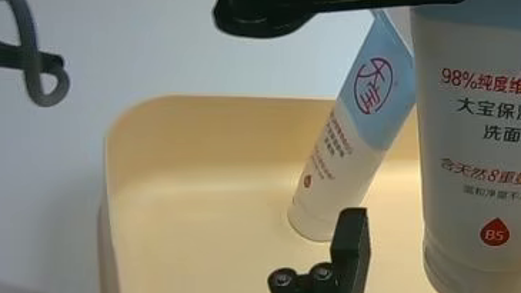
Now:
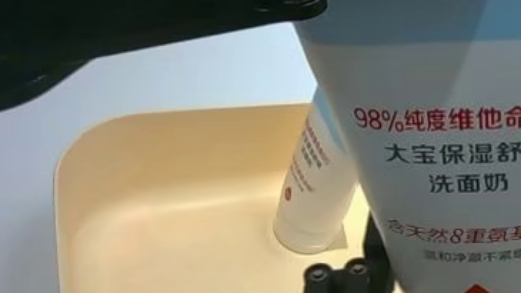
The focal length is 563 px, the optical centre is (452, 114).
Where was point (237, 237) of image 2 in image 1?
[255, 221]
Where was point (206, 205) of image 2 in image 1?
[226, 188]
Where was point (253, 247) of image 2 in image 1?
[269, 231]
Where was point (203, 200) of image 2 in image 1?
[224, 184]
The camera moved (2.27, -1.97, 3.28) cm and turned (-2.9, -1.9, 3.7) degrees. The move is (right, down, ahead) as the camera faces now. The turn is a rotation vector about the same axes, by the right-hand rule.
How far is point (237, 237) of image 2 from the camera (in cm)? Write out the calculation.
Match in image 1: (255, 221)
Lens distortion: small
Corrected for the turn = (255, 221) rotated by (2.9, 1.9, -3.7) degrees = (284, 202)
Shift in x = 284 - 237 = 47 px
Pixels from centre = 284 - 452 = -168 px
Depth = (focal length * move right - pixels from centre * move ahead) / shift = (563 * 2.27 - (-168) * 3.28) / 47 = (1278.01 - (-551.04)) / 47 = 1829.05 / 47 = 38.9 cm
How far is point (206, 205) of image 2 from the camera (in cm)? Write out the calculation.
Match in image 1: (226, 188)
Lens distortion: small
Corrected for the turn = (226, 188) rotated by (2.9, 1.9, -3.7) degrees = (253, 172)
Shift in x = 253 - 206 = 47 px
Pixels from centre = 253 - 452 = -199 px
Depth = (focal length * move right - pixels from centre * move ahead) / shift = (563 * 2.27 - (-199) * 3.28) / 47 = (1278.01 - (-652.72)) / 47 = 1930.73 / 47 = 41.1 cm
